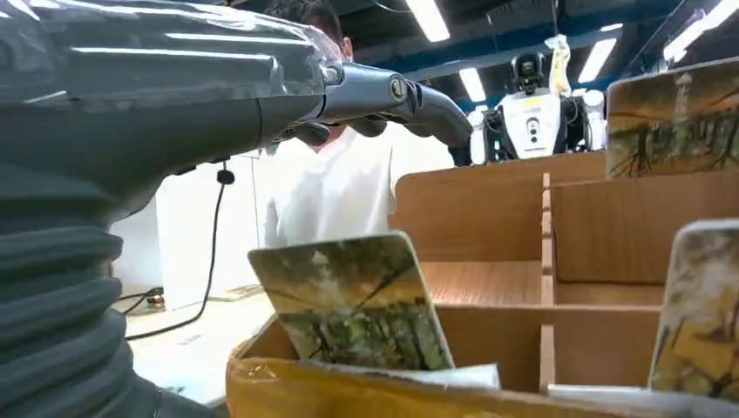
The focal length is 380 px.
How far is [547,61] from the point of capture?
1.975m

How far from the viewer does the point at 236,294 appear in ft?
1.906
